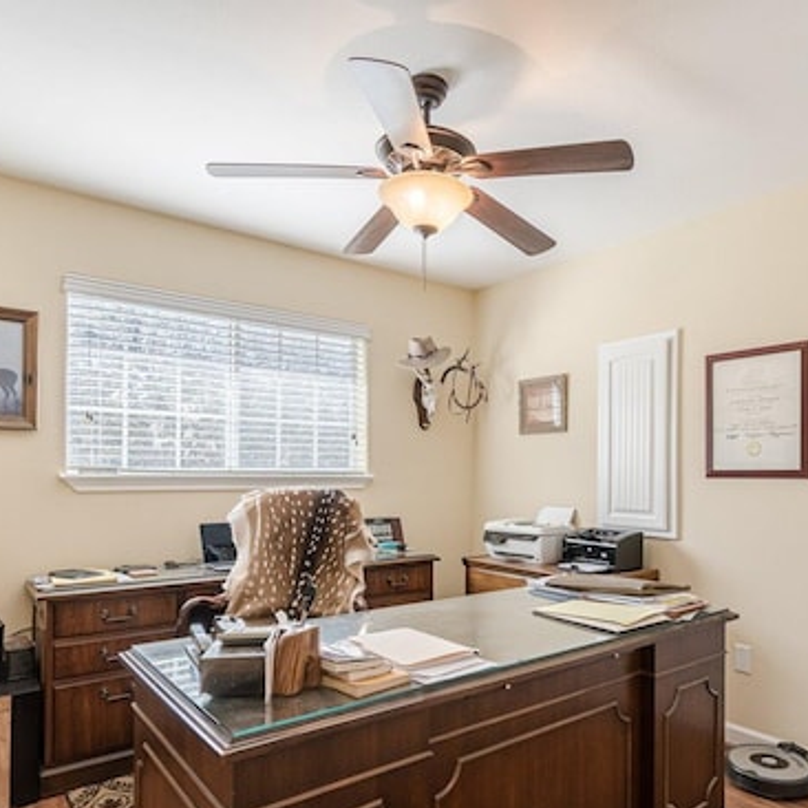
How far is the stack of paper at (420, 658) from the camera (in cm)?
159.4
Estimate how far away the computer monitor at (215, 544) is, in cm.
335.7
